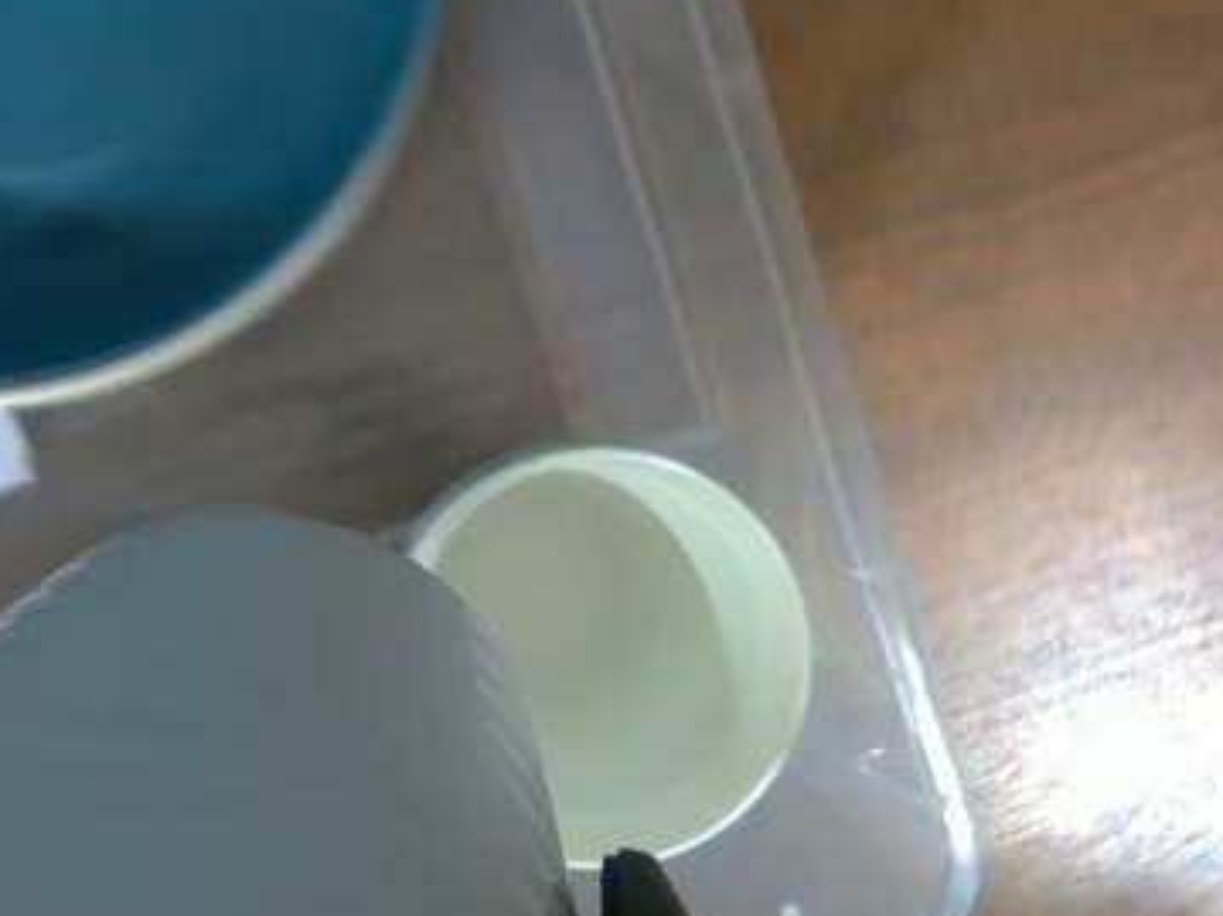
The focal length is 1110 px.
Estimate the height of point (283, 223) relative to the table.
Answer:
6.3 cm
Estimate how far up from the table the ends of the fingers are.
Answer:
21.6 cm
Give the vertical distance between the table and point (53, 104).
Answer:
2.5 cm
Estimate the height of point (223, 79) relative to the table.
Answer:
3.7 cm
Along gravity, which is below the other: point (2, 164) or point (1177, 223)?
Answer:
Point (1177, 223)
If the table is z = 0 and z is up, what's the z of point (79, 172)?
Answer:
2.3 cm
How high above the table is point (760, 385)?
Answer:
0.0 cm
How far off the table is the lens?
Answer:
30.7 cm
